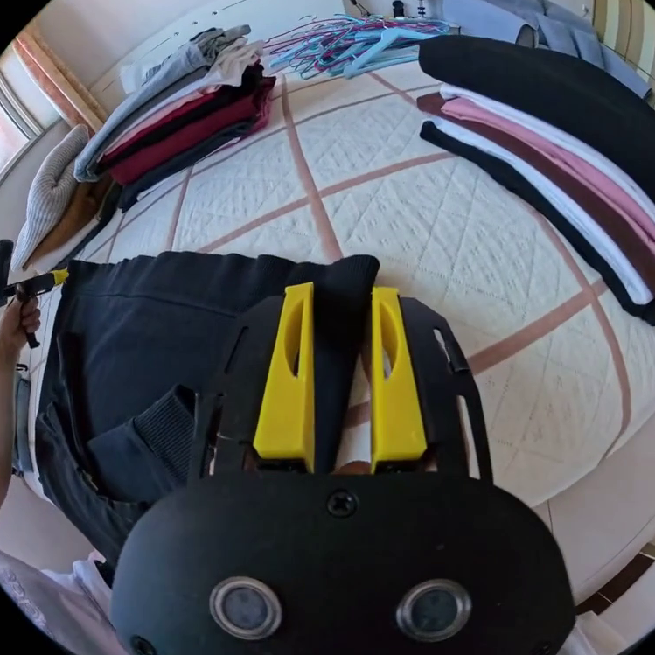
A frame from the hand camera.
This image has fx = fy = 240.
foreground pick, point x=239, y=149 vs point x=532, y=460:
Point x=532, y=460
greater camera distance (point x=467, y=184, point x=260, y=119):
Point x=260, y=119
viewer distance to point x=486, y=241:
6.0 inches
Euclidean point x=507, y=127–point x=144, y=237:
17.0 inches
